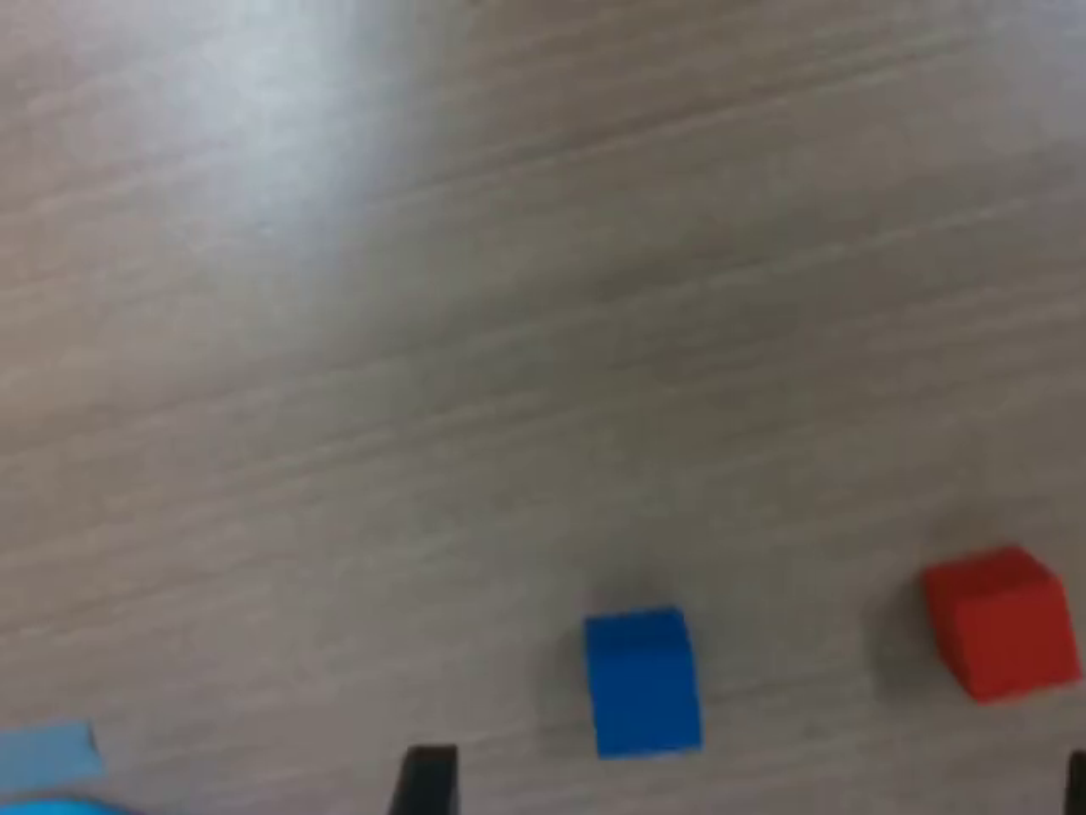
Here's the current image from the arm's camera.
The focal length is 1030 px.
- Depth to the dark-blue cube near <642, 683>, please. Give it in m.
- approx. 0.243 m
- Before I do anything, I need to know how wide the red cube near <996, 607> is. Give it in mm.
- approx. 31 mm
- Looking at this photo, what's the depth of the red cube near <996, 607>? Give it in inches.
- approx. 9.4 in
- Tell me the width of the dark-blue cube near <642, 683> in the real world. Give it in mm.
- approx. 24 mm
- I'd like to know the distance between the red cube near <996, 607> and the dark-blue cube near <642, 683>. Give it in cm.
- approx. 8.2 cm
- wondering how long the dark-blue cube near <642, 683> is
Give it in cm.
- approx. 3.5 cm
